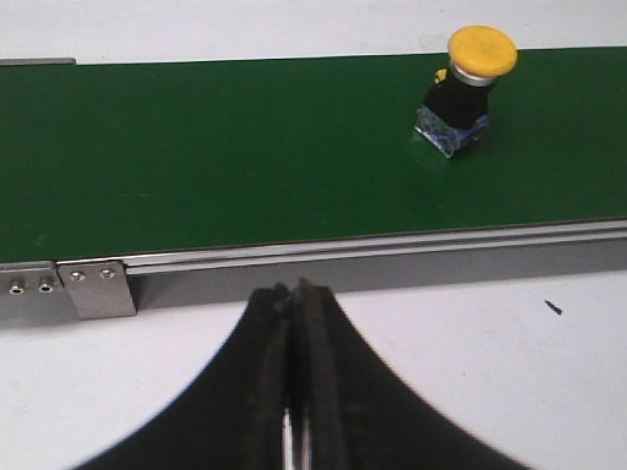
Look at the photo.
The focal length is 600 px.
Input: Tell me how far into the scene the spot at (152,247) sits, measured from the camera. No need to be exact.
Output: 32 centimeters
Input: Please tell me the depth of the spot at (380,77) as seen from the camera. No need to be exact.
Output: 41 centimeters
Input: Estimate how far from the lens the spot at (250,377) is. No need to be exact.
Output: 8 centimeters
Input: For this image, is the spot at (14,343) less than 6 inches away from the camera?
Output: no
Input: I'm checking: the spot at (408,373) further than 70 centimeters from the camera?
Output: no
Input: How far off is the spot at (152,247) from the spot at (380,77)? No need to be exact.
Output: 20 centimeters
